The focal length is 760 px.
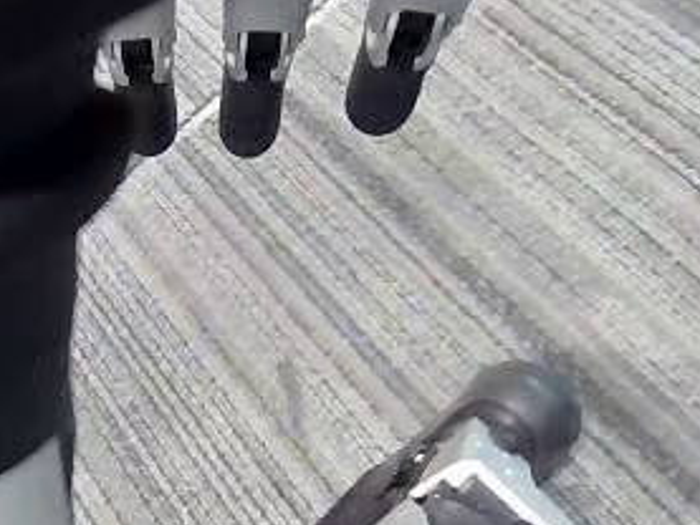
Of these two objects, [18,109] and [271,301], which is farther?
[271,301]

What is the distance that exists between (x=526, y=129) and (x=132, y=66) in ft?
1.226

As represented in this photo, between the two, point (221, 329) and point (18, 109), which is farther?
point (221, 329)

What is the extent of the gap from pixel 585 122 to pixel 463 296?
12.6cm

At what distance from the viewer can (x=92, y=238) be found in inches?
19.66

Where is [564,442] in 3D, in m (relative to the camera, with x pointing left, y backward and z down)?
(-0.106, -0.436, 0.092)

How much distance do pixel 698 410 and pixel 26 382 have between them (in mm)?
444

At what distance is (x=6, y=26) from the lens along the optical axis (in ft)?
0.151

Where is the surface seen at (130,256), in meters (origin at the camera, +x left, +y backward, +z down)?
(0.145, -0.494, -0.004)

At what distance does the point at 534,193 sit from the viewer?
1.579 ft

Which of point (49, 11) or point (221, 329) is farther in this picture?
point (221, 329)

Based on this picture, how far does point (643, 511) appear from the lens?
0.440m

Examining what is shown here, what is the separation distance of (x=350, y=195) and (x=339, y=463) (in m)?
0.161

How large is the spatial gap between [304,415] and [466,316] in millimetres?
109

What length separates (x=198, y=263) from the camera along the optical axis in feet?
1.599

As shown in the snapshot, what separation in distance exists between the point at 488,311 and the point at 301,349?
10.8cm

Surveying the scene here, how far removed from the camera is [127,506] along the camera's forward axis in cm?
44.9

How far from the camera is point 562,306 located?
46.7 cm

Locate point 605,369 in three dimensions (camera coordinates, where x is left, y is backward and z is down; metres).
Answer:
(-0.132, -0.458, 0.057)

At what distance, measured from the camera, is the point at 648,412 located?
452 millimetres

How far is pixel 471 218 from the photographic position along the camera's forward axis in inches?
18.92
